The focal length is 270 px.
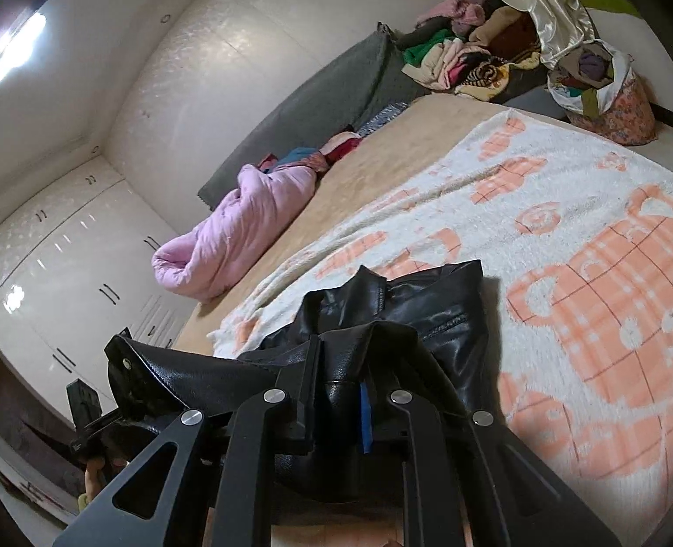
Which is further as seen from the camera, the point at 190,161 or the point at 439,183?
the point at 190,161

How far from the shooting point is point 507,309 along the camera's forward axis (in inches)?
8.99

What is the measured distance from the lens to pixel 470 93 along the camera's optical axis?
1.03 metres

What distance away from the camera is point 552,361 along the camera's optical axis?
15.8 cm

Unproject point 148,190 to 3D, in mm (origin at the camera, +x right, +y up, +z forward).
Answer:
(-2134, 950, 2383)

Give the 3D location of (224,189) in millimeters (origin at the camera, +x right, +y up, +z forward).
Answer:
(-1016, 759, 2196)

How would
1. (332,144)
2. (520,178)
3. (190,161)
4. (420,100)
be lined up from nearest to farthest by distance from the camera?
(520,178) < (420,100) < (332,144) < (190,161)

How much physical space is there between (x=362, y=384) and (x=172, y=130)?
2.90 meters

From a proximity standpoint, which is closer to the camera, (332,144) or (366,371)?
(366,371)

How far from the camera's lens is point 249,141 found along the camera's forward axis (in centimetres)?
196.0

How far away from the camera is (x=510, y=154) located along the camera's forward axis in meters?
0.38

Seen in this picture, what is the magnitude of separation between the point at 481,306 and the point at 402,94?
1876 millimetres

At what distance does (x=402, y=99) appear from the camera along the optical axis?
5.110 feet

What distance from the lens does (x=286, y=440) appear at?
0.197 feet

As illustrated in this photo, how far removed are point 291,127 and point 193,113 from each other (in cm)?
104.3

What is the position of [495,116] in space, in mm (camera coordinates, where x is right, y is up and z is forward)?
(367, 363, 460)

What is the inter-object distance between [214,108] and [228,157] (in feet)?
1.70

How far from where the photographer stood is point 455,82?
1.07 m

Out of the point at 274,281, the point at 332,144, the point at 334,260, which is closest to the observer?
the point at 334,260

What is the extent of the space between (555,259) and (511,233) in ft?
0.26

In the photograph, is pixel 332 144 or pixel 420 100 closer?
pixel 420 100

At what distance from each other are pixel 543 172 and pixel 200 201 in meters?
2.83

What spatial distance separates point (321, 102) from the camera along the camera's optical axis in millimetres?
1706
